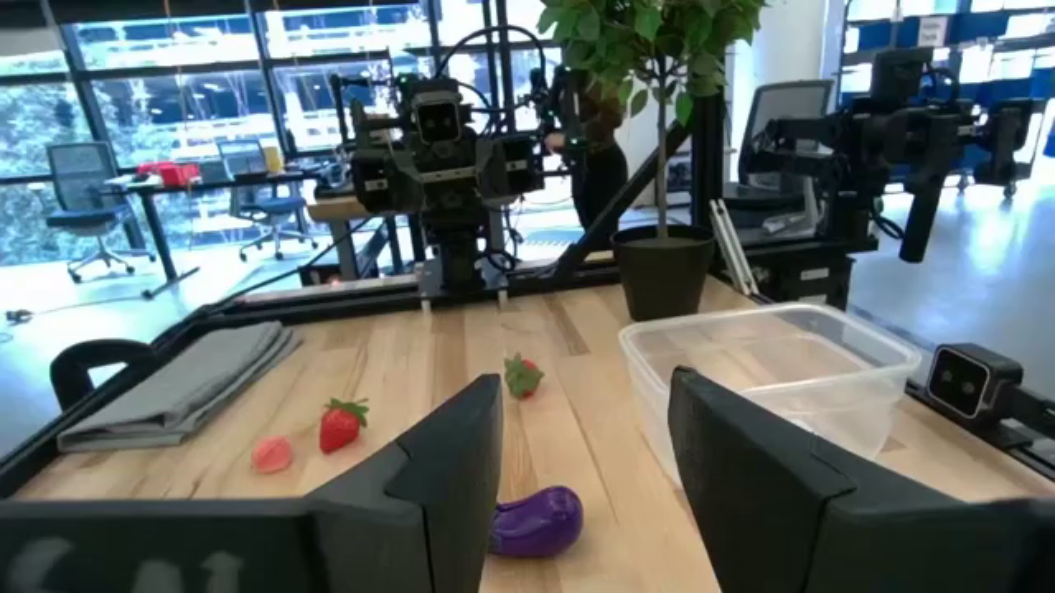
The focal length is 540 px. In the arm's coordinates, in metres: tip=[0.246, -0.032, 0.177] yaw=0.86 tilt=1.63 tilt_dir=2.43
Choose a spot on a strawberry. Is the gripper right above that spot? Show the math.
Strawberry: at (346, 412)
Where the gripper would land: below the picture
Gap right in the picture ≈ -0.178 m
Gap up in the picture ≈ 0.296 m
Picture right, in the arm's axes = (cos(yaw), sin(yaw)) = (cos(0.86), sin(0.86)) = (0.652, 0.758)
Picture up, in the arm's axes = (-sin(yaw), cos(yaw)) = (-0.758, 0.652)
Move = gap right × picture right + gap up × picture up = -0.178 × (0.652, 0.758) + 0.296 × (-0.758, 0.652) = (-0.340, 0.058) m
Goal = tip + move = (0.246, -0.032) + (-0.340, 0.058) = (-0.094, 0.026) m
Distance to move = √((-0.340)² + 0.058²) = 0.345 m
Lined up (within 0.02 m)? 0.345 ≥ 0.02, so no
